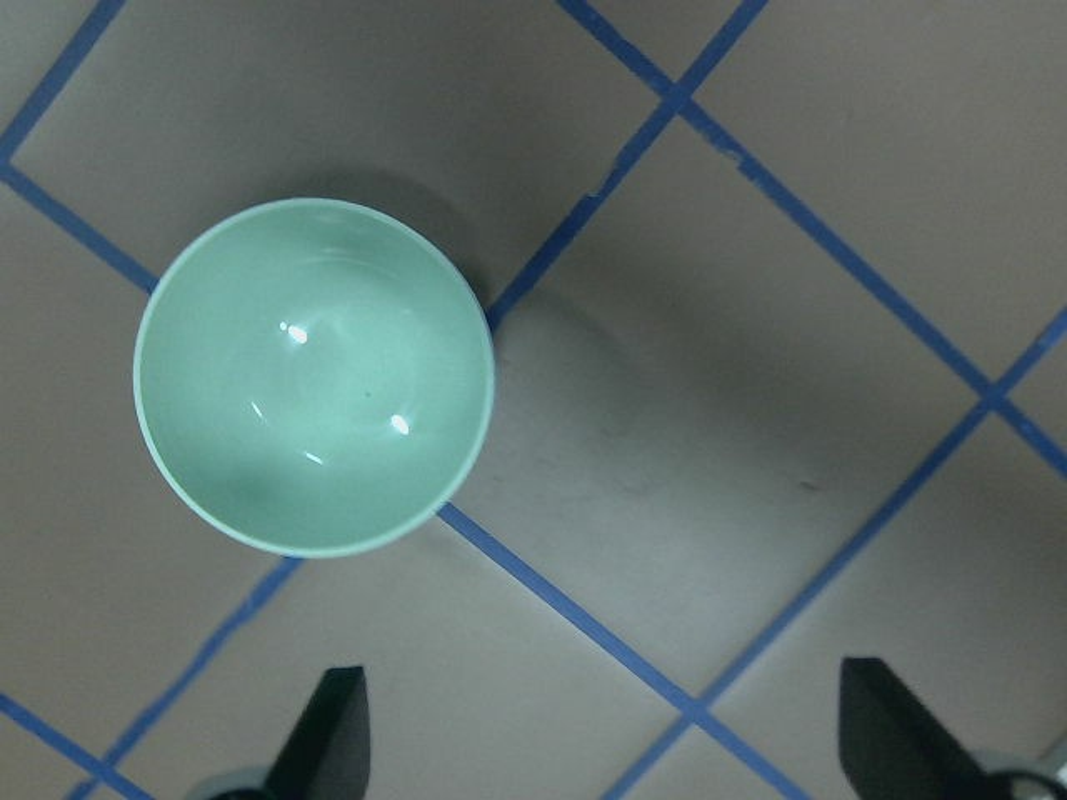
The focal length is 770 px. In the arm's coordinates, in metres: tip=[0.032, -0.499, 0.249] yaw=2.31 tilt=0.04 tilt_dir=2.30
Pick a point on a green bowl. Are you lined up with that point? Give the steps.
Green bowl: pixel (312, 357)
Spot straight below the gripper: (543, 454)
Offset right in the picture ≈ -0.117 m
Offset up in the picture ≈ 0.057 m
Picture right, in the arm's axes = (cos(yaw), sin(yaw)) = (cos(2.31), sin(2.31)) = (-0.674, 0.739)
Picture up, in the arm's axes = (-sin(yaw), cos(yaw)) = (-0.739, -0.674)
Move = offset right · picture right + offset up · picture up = -0.117 · (-0.674, 0.739) + 0.057 · (-0.739, -0.674) = (0.037, -0.125) m
New position = tip + move = (0.032, -0.499) + (0.037, -0.125) = (0.069, -0.624) m
Distance to move = √(0.037² + (-0.125)²) = 0.130 m
Lined up (within 0.02 m)? 0.130 ≥ 0.02, so no
